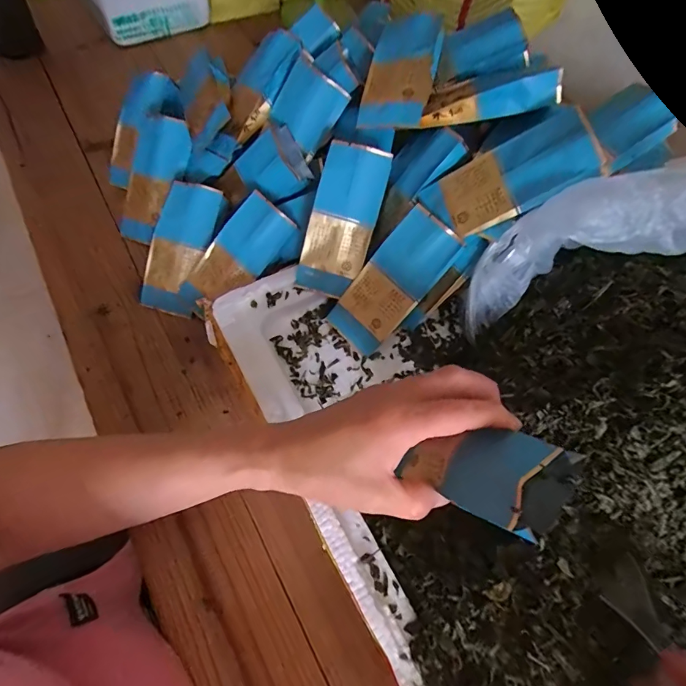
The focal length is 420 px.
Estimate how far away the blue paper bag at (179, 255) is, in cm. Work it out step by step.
Edges: (200, 184), (164, 312)
Actual span: about 12.8 cm
Apparent span = sqrt((200 - 164)^2 + (312 - 184)^2) = 133 px
Distance from the camera = focal length * actual span / apparent span = 420 * 12.8 / 133 = 40.4 cm
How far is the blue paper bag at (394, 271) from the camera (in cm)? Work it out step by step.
Edges: (443, 223), (346, 339)
Actual span: about 13.1 cm
Apparent span = sqrt((443 - 346)^2 + (339 - 223)^2) = 151 px
Distance from the camera = focal length * actual span / apparent span = 420 * 13.1 / 151 = 36.4 cm
